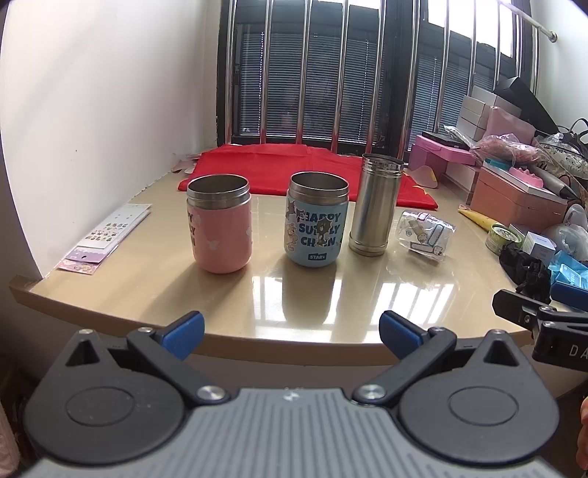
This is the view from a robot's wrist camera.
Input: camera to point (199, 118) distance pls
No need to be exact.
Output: Approx. 93 cm
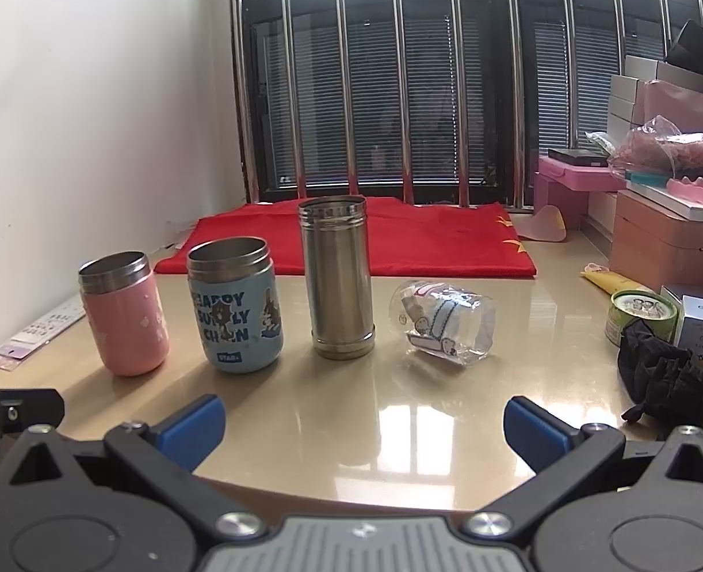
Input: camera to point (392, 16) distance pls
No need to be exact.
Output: Approx. 85 cm
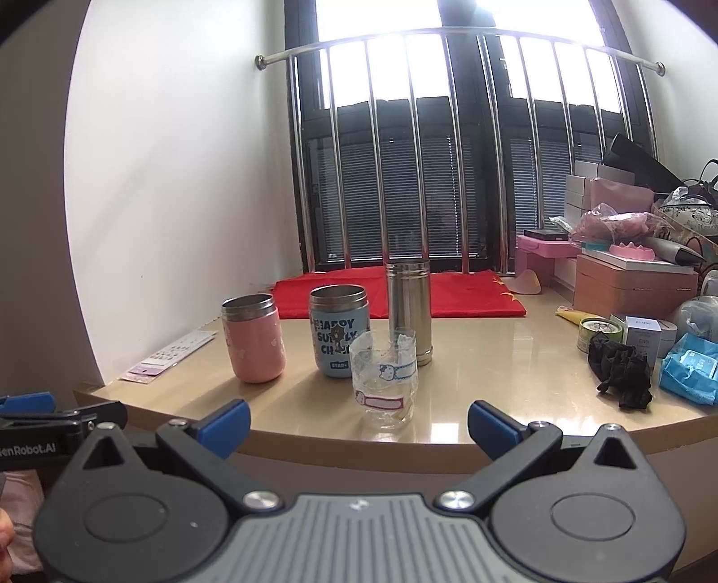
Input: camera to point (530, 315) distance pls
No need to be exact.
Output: Approx. 63 cm
